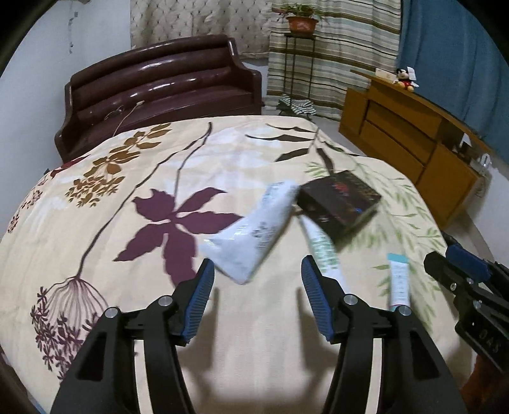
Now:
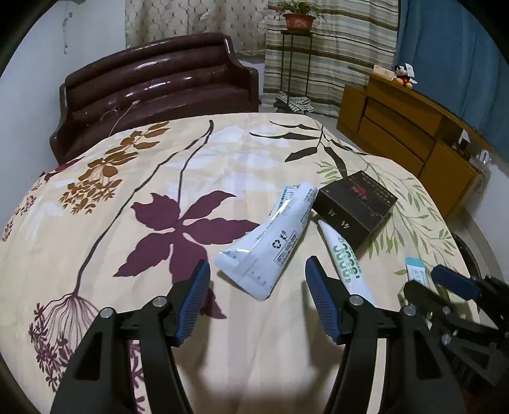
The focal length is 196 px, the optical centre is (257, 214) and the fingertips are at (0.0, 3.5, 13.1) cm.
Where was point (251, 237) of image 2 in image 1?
[236, 227]
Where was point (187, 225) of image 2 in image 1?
[181, 217]
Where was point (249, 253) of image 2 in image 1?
[232, 241]
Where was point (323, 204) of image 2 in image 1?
[304, 200]
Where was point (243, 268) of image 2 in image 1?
[226, 254]
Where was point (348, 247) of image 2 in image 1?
[327, 240]
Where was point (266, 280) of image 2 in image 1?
[246, 265]
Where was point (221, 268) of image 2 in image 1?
[207, 255]
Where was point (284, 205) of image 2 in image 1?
[267, 200]
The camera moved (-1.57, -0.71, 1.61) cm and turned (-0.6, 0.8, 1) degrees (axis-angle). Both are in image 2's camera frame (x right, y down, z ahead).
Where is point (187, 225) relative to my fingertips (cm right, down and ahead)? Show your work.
Same point in image 1: (181, 217)
Lens distortion: small
Without the rotation = (181, 217) rotated by (0.6, -0.8, -1) degrees = (178, 216)
Shift in x = 178 - 187 = -9 px, too small to triangulate
Estimated depth ≈ 16.6 cm
Right of the camera ≈ -6.2 cm
Down from the camera ≈ 1.0 cm
Offset = (right, down, depth) - fingertips = (-6.2, 1.0, 16.6) - (0.0, 3.5, 13.1) = (-6.2, -2.5, 3.5) cm
If I closed now, would that point be between the fingertips? no
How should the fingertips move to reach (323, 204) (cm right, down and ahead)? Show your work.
Same point in image 1: (304, 200)
Lens distortion: too large to triangulate
Estimated depth ≈ 15.7 cm
Right of the camera ≈ 5.6 cm
Down from the camera ≈ -0.8 cm
Offset = (right, down, depth) - fingertips = (5.6, -0.8, 15.7) - (0.0, 3.5, 13.1) = (5.6, -4.3, 2.6) cm
If I closed now, would that point be between the fingertips? no
